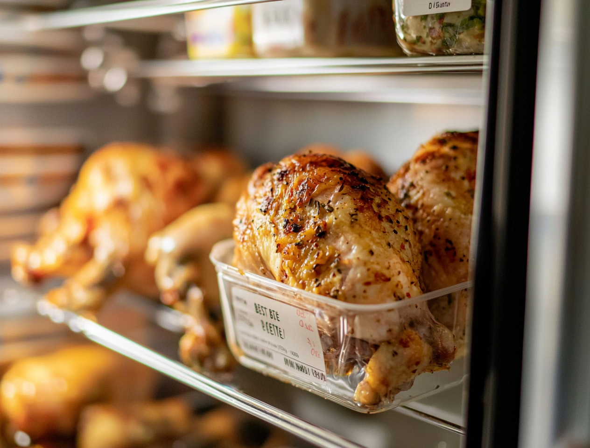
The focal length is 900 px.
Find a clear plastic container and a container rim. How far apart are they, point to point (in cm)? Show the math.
Clear plastic container: pixel (319, 336), depth ≈ 63.0 cm
Container rim: pixel (270, 283), depth ≈ 65.2 cm
Difference in the image plane ≈ 4.9 cm
Depth difference = 65.2 - 63.0 = 2.2 cm
Distance = sqrt(difference in the image plane^2 + depth difference^2) = sqrt(4.9^2 + 2.2^2) = 5.4 cm
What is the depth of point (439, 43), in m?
0.627
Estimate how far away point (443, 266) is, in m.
0.659
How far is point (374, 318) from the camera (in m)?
0.599
